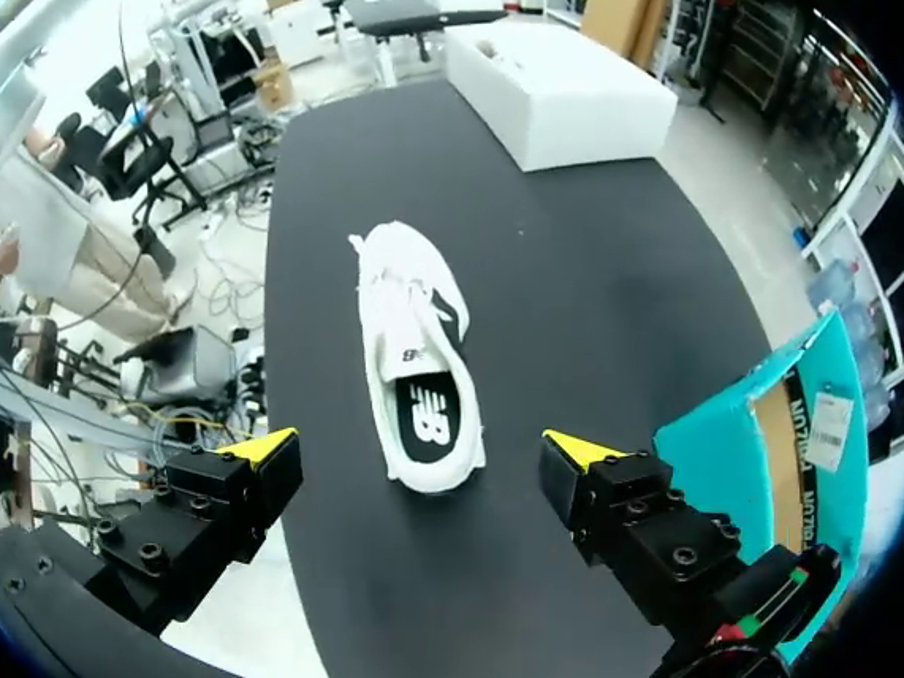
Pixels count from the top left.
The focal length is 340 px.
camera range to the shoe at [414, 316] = 289 millimeters
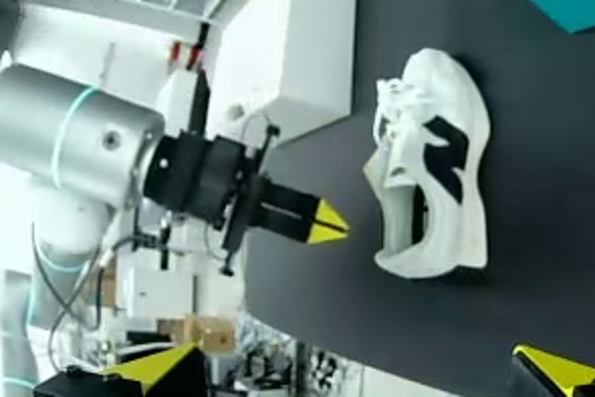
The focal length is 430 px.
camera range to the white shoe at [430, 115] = 479 millimeters
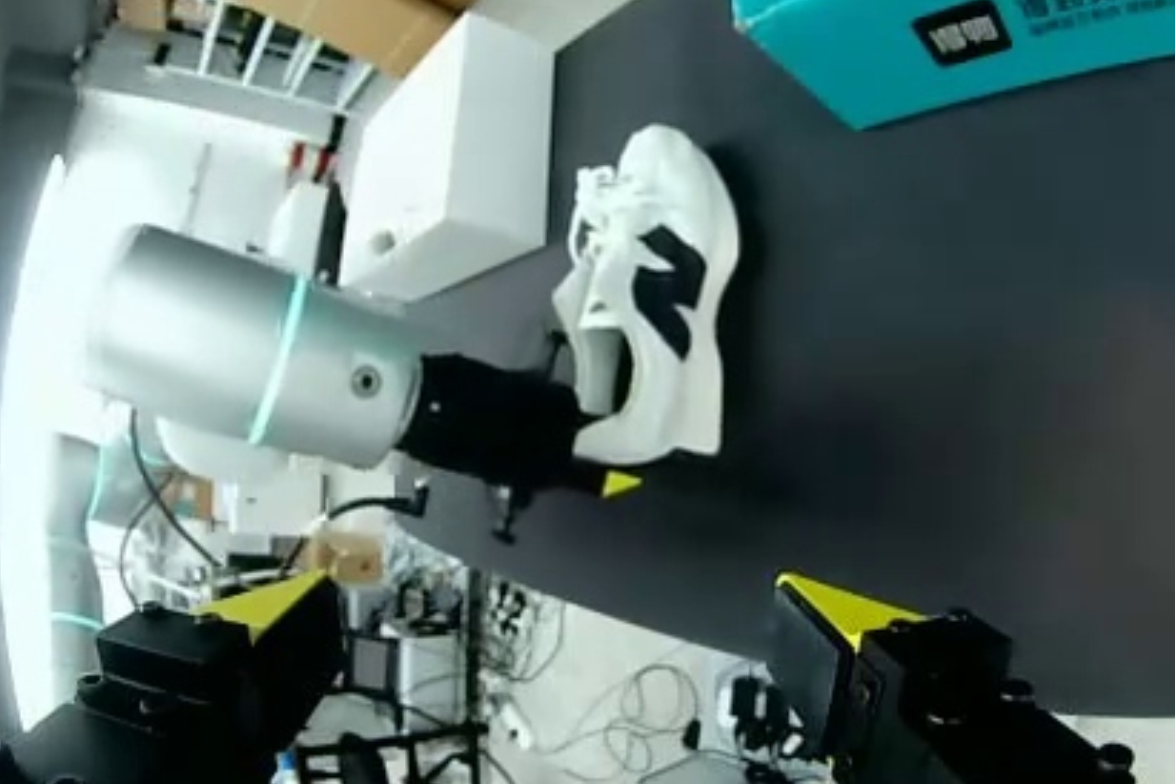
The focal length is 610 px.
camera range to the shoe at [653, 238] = 456 millimeters
